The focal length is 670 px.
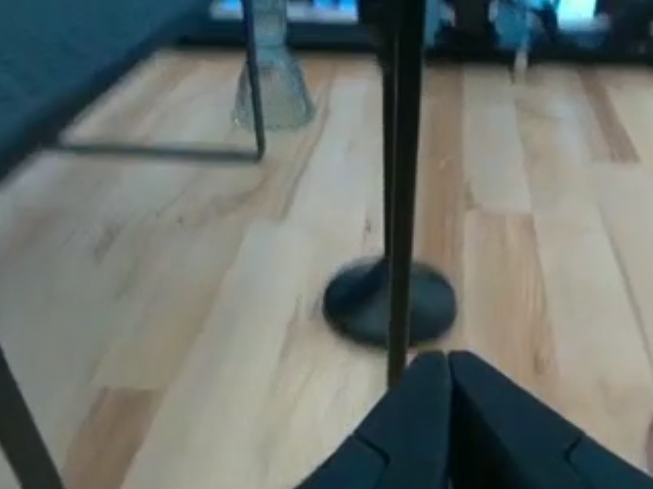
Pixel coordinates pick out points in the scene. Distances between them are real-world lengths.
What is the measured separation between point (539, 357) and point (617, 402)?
1.67 inches

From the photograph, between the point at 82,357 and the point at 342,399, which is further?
the point at 82,357

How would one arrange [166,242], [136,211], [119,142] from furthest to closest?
[119,142] → [136,211] → [166,242]

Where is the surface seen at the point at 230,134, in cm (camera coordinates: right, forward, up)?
(-7.6, 55.0, 8.9)

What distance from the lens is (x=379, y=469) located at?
0.065 metres

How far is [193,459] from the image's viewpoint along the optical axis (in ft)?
0.908

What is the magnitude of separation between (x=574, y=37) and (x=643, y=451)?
518 millimetres

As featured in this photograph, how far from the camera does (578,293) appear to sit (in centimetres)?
35.6

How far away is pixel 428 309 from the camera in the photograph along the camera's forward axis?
33.4cm

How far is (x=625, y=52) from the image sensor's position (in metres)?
0.651

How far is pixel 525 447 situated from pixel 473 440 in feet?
0.043

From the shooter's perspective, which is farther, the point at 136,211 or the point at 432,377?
the point at 136,211

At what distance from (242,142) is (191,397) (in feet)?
0.904

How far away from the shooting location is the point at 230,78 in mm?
658

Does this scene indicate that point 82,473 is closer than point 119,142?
Yes

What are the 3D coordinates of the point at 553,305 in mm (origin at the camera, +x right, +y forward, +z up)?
(123, 348, -33)

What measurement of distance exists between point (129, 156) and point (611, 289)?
1.180 feet

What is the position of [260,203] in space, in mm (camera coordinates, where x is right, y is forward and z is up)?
(-43, 454, 27)

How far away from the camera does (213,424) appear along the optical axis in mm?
293

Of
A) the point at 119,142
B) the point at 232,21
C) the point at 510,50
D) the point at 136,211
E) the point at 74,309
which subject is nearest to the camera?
the point at 74,309

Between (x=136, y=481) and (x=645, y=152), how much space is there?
43.0 centimetres

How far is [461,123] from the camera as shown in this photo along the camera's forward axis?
55.3 cm

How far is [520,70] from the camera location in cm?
64.9
